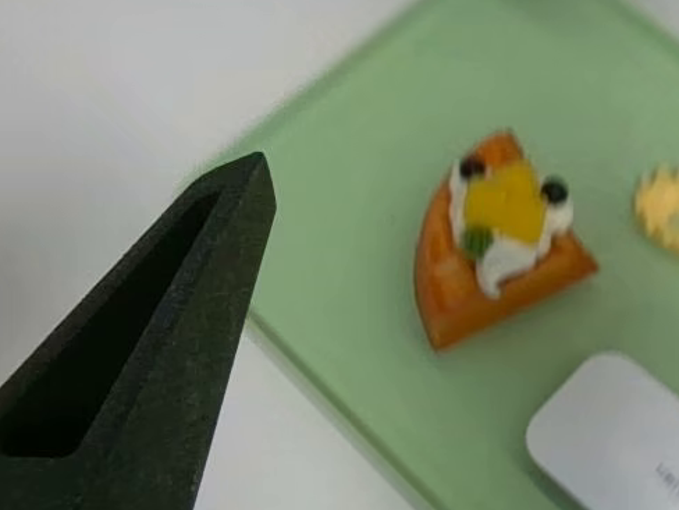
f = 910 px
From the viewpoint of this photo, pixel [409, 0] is 52.0 cm away.
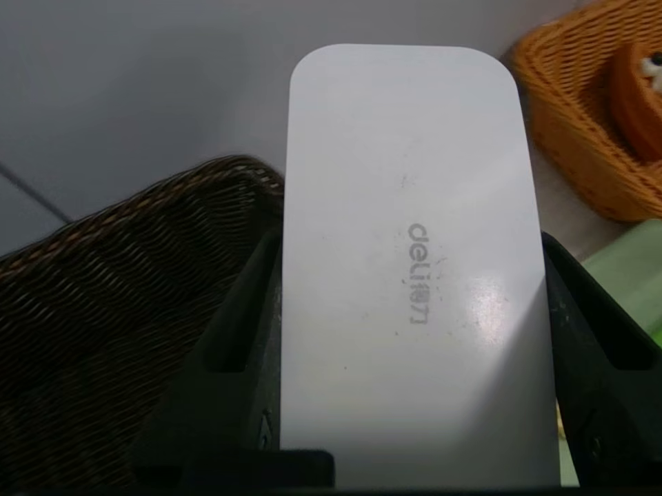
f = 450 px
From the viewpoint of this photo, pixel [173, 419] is 7.5 cm away.
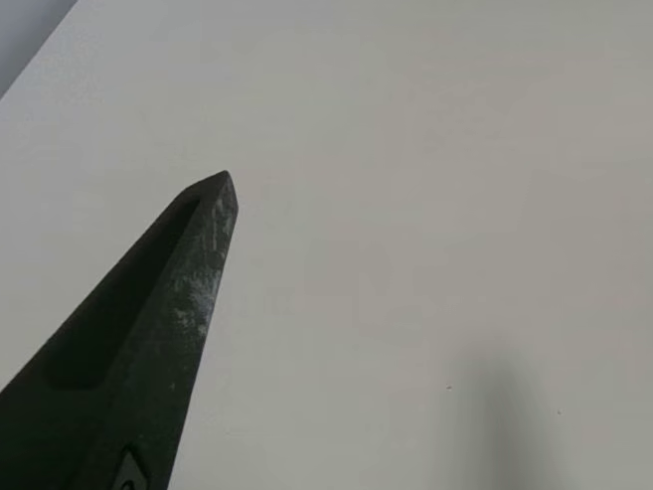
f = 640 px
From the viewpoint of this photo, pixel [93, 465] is 7.1 cm away.
